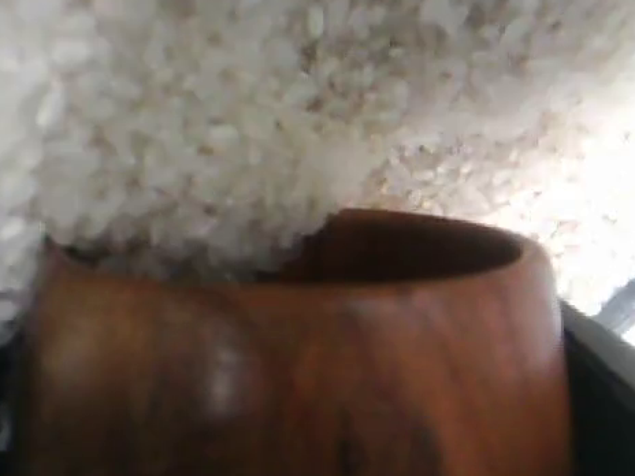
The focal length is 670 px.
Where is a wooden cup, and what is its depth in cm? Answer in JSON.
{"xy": [293, 352], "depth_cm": 6.7}
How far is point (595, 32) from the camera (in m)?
0.102
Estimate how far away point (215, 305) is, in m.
0.068
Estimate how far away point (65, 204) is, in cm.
8.4
